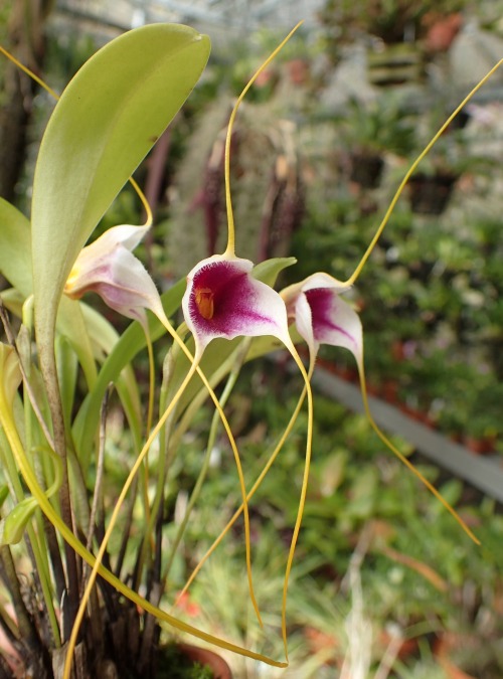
the orchid flower at 242,314 camera range (centimetres) = 20.7
the orchid flower at 242,314–the broad green leaf at 102,145 distance (centimetres) = 4.9
